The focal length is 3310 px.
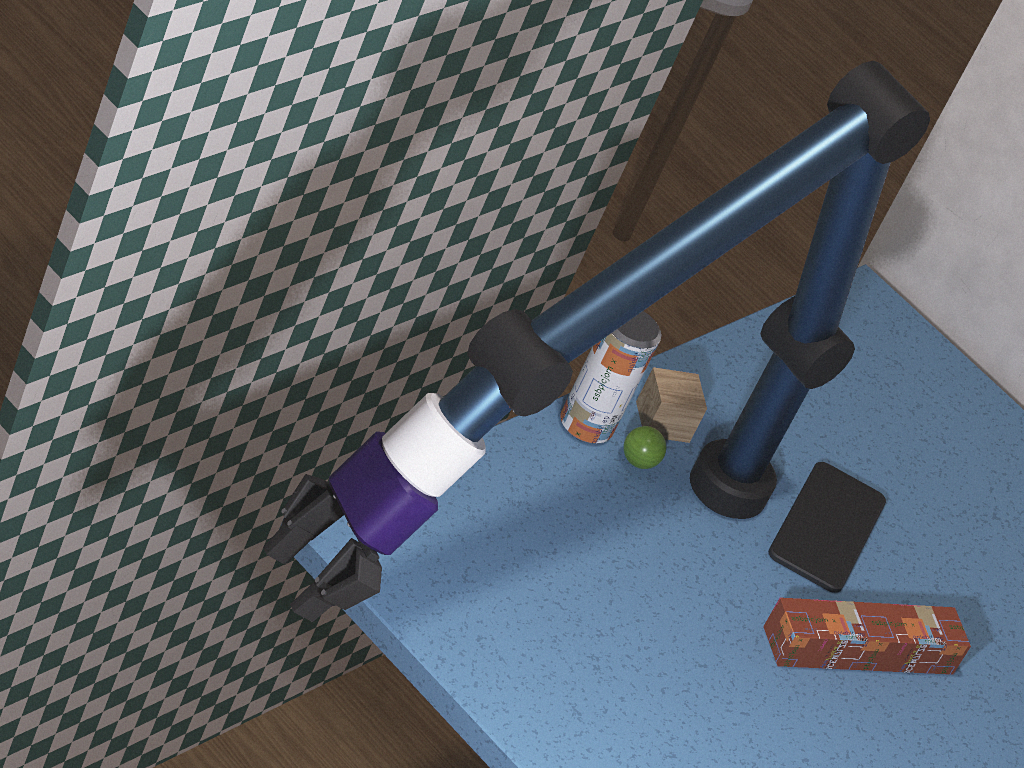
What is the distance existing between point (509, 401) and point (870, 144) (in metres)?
0.375

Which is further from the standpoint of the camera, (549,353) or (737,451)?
(737,451)

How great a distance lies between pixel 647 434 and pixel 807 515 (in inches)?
6.86

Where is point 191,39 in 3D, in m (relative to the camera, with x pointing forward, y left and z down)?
(2.848, 0.276, -0.297)

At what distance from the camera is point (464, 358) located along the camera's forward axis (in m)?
3.685

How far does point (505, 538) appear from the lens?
2938 mm

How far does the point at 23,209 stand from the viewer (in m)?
4.502

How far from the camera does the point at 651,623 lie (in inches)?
115.04

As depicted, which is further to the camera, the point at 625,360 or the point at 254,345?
the point at 254,345

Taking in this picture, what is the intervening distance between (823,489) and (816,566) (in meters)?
0.107

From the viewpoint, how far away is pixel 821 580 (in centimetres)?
302.7

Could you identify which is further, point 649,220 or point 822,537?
point 649,220

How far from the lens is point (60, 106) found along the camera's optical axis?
4685mm

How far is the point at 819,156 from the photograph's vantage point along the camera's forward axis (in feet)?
8.806

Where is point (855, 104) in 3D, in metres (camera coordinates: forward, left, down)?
(2.705, -0.281, -0.229)

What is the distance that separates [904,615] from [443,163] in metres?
0.697

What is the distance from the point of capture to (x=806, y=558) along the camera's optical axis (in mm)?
3040

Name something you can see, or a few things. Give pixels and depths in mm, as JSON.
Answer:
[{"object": "ball", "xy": [644, 447], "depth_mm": 3038}, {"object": "phone", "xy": [827, 527], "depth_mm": 3082}]
